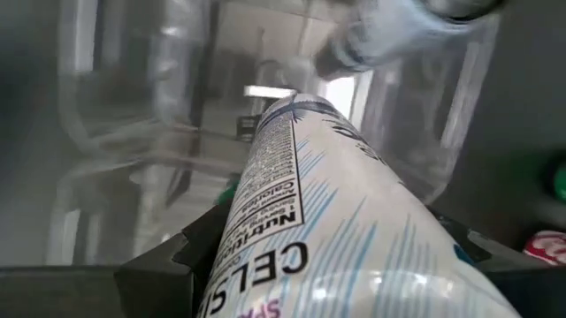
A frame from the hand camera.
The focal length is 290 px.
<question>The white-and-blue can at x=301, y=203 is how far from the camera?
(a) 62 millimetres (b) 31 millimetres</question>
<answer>(a) 62 millimetres</answer>
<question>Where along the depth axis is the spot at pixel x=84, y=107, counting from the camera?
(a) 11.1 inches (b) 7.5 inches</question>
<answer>(a) 11.1 inches</answer>
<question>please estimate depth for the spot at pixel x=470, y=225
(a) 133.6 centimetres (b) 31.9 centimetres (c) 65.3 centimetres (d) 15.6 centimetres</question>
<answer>(b) 31.9 centimetres</answer>
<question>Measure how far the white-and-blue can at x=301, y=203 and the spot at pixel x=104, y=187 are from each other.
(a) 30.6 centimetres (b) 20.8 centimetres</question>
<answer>(a) 30.6 centimetres</answer>
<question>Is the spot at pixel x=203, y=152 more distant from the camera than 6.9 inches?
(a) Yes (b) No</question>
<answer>(a) Yes</answer>
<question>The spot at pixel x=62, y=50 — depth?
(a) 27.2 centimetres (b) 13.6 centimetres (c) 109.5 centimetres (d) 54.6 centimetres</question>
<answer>(a) 27.2 centimetres</answer>
